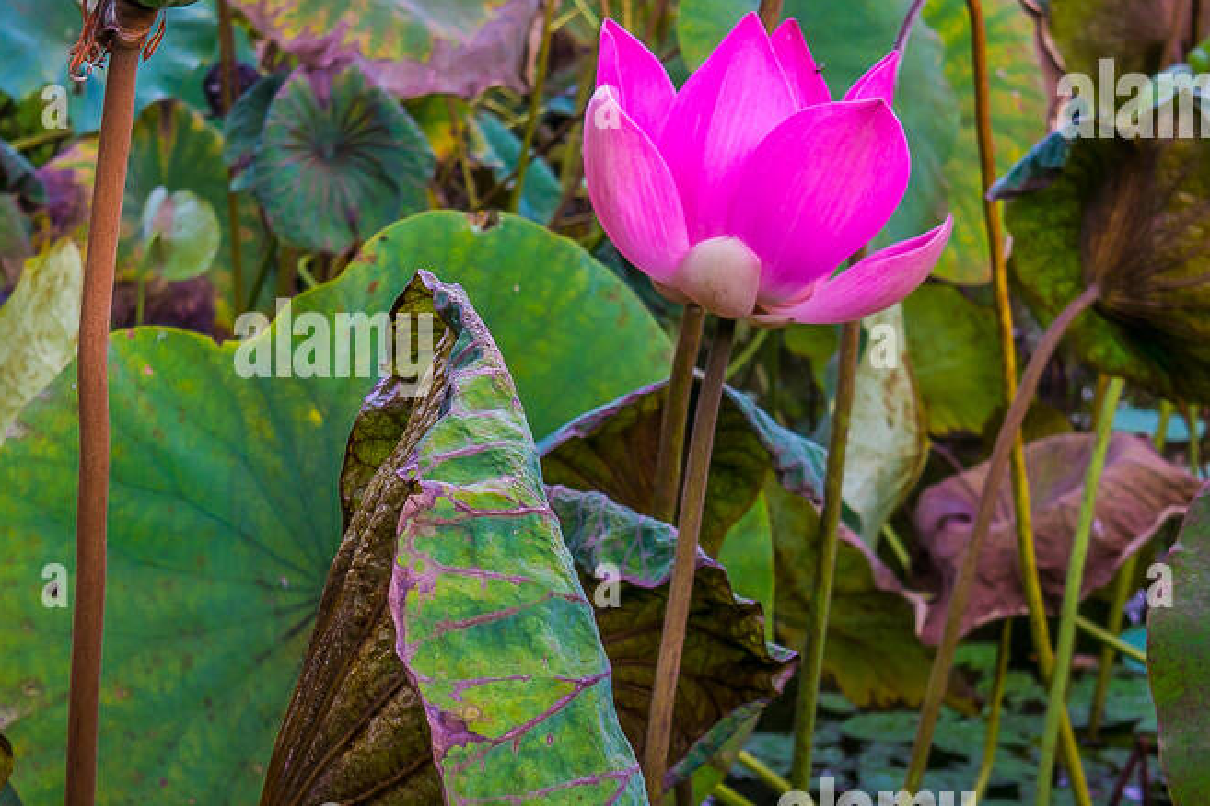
[request] Does the pink lotus flower @ 750,177 measure wider than 24 centimeters across?
[reply] no
